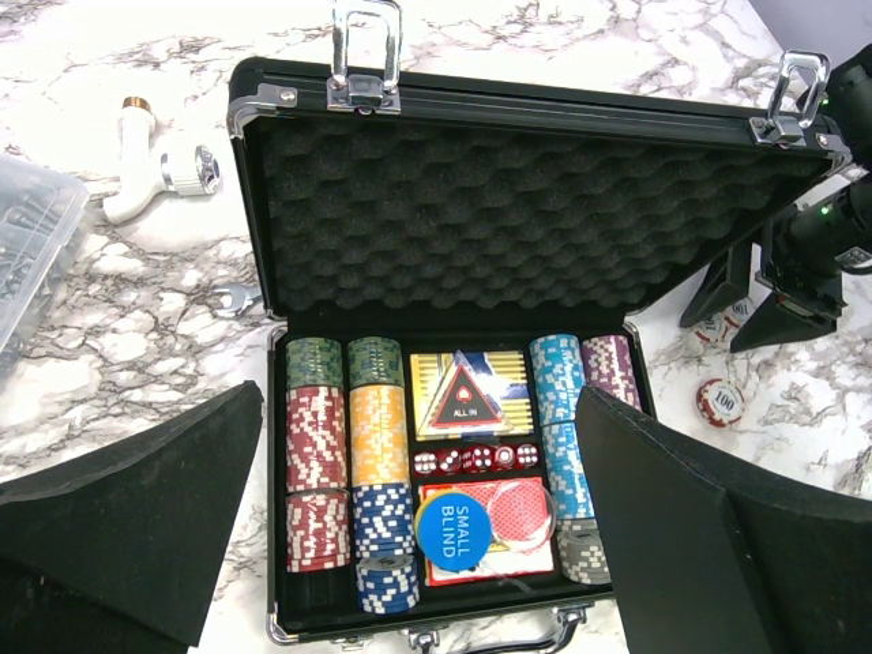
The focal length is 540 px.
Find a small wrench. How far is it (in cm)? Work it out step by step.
Location: (243, 296)
Endpoints: (235, 282), (239, 314)
Size in the image = sqrt((239 - 235)**2 + (314 - 282)**2) = 32 px
Actual size ~ 2.7 cm
Distance = focal length * actual size / size in the image = 540 * 2.7 / 32 = 45.6 cm
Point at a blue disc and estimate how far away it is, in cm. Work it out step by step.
Location: (455, 523)
Endpoints: (427, 504), (481, 558)
Size in the image = sqrt((481 - 427)**2 + (558 - 504)**2) = 76 px
Actual size ~ 5.0 cm
Distance = focal length * actual size / size in the image = 540 * 5.0 / 76 = 35.5 cm
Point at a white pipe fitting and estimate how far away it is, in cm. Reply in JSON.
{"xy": [150, 176], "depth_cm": 41.6}
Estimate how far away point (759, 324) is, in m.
0.472
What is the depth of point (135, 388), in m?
0.381
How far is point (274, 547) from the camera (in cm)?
33.5
